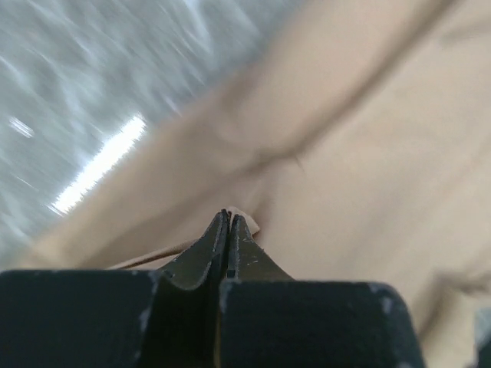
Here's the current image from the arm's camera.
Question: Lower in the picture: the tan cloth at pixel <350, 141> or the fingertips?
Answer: the fingertips

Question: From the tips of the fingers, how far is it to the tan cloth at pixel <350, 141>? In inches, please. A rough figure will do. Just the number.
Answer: 5

